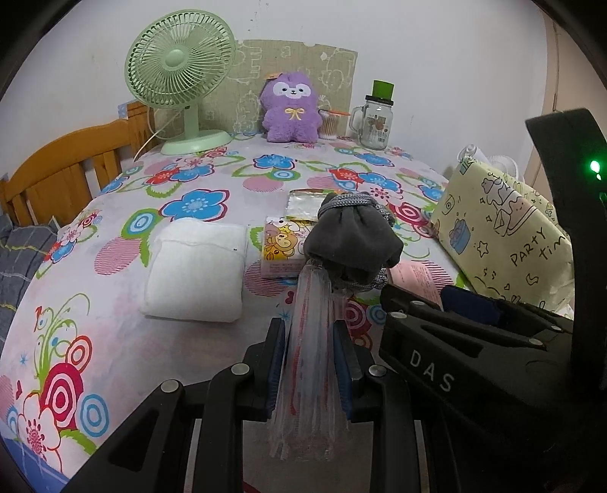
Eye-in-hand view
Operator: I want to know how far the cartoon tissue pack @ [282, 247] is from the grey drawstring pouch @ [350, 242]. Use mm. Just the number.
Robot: 52
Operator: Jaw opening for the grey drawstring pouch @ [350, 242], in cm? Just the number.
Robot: 5.6
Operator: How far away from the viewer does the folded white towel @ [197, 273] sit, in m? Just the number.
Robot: 0.135
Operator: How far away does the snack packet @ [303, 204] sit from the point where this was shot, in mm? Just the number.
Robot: 177
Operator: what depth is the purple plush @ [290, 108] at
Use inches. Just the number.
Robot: 17.3
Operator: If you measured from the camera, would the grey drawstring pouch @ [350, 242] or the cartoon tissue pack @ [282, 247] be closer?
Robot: grey drawstring pouch
